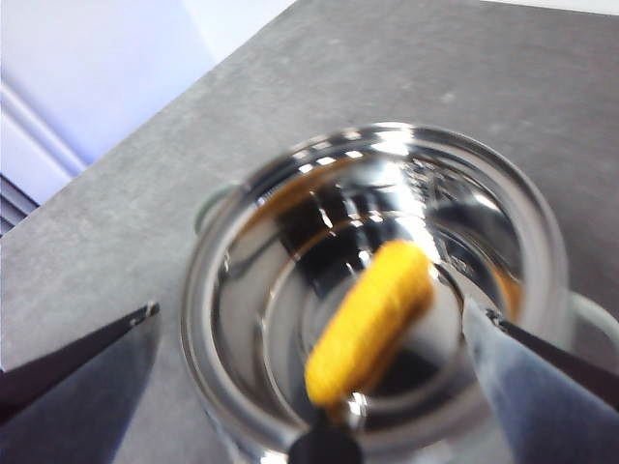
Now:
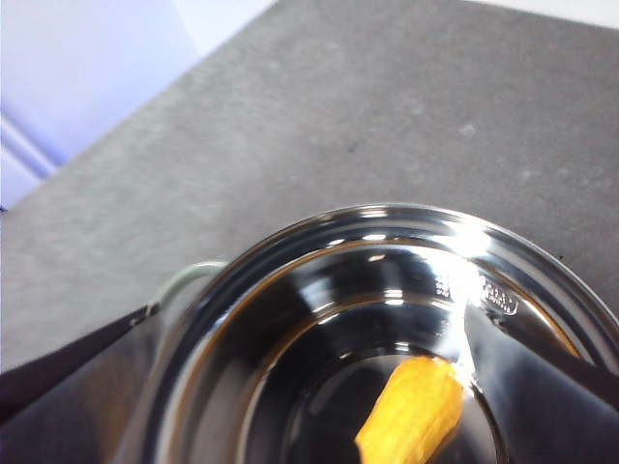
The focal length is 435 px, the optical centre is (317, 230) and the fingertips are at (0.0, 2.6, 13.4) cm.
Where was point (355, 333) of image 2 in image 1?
[352, 241]
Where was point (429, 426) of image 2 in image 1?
[404, 283]
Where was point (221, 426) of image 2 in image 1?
[256, 296]
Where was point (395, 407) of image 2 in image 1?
[379, 271]
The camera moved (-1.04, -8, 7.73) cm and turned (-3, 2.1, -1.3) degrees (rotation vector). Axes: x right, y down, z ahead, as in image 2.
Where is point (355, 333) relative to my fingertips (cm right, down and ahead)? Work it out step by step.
Same point in image 1: (352, 241)
Lens distortion: small
With the camera's turn undone = (352, 241) rotated by (3, -2.1, 1.3) degrees = (336, 219)
Parallax in y = 219 - 333 = -114 px
Pixels from centre = 219 - 230 = -11 px
Depth = (focal length × move down - pixels from centre × move ahead) / parallax = (435 × (-8) - (-11) × 7.73) / (-114) = (-3480 - (-85.03)) / (-114) = -3394.97 / (-114) = 29.8 cm
Right of the camera = (x - centre x) × depth / focal length = (355 - 317) × 29.8 / 435 = 2.6 cm
Down from the camera = (y - centre y) × depth / focal length = (333 - 230) × 29.8 / 435 = 7.1 cm
Offset = (right, down, depth) - fingertips = (2.6, 7.1, 29.8) - (0.0, 2.6, 13.4) = (2.6, 4.5, 16.4) cm
Between the fingers? no
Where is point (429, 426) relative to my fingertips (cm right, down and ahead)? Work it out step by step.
Same point in image 1: (404, 283)
Lens distortion: small
With the camera's turn undone = (404, 283) rotated by (3, -2.1, 1.3) degrees = (386, 261)
Parallax in y = 261 - 426 = -165 px
Pixels from centre = 261 - 230 = 31 px
Depth = (focal length × move down - pixels from centre × move ahead) / parallax = (435 × (-8) - 31 × 7.73) / (-165) = (-3480 - 239.63) / (-165) = -3719.63 / (-165) = 22.5 cm
Right of the camera = (x - centre x) × depth / focal length = (429 - 317) × 22.5 / 435 = 5.8 cm
Down from the camera = (y - centre y) × depth / focal length = (426 - 230) × 22.5 / 435 = 10.1 cm
Offset = (right, down, depth) - fingertips = (5.8, 10.1, 22.5) - (0.0, 2.6, 13.4) = (5.8, 7.5, 9.1) cm
Between the fingers? no
